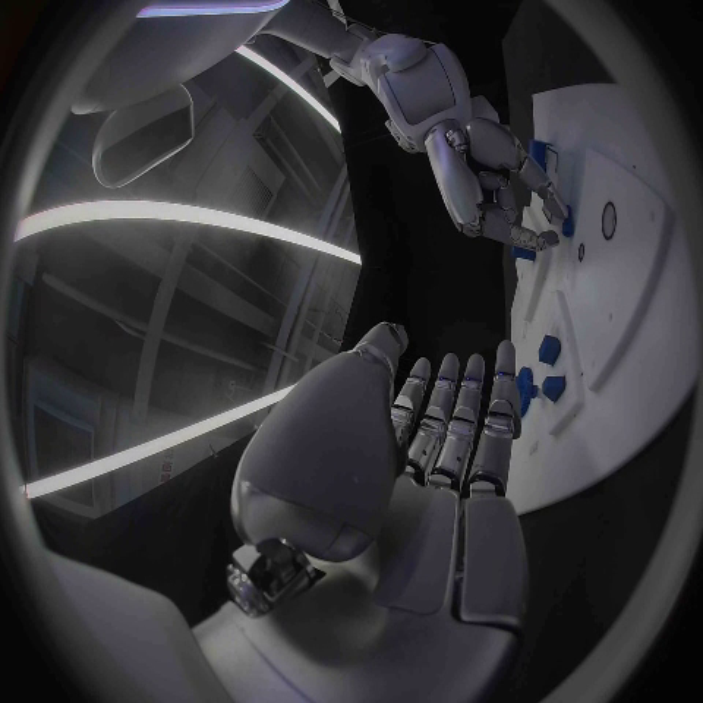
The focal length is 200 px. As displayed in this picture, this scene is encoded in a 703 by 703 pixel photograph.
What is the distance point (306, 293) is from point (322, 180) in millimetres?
1705

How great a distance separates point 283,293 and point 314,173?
1769 mm

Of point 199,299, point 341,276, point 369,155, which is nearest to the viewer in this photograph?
point 369,155

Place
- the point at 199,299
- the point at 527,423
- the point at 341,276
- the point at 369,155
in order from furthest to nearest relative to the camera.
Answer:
the point at 341,276 → the point at 199,299 → the point at 369,155 → the point at 527,423

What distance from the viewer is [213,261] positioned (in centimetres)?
198.3

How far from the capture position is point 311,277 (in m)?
3.50

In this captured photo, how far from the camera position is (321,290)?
12.312 feet

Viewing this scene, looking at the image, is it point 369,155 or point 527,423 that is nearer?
point 527,423

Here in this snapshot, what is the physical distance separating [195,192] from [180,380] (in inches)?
68.85

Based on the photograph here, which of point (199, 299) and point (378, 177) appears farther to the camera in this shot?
point (199, 299)

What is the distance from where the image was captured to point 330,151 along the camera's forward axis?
3.02m

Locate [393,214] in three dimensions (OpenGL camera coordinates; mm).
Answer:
(327, 912, -1498)

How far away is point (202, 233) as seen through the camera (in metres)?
1.77

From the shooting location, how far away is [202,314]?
6.533 ft

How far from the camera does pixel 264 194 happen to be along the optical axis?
233.8 cm

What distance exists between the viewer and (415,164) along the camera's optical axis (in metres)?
1.16

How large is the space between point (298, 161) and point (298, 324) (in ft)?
7.26

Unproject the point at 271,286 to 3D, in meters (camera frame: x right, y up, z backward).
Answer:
(-1.283, 0.824, -2.927)

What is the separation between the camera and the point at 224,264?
7.005ft

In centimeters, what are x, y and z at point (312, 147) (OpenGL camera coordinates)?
(-69.4, 277.7, -269.0)

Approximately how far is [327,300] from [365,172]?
8.534ft

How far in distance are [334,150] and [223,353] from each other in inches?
136.35
